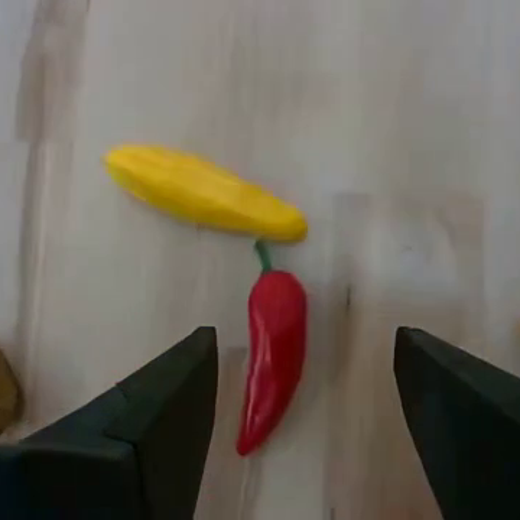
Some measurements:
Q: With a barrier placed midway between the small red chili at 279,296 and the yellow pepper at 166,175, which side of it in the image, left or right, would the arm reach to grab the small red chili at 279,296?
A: Right.
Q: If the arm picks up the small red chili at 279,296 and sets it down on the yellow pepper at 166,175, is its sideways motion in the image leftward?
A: Yes.
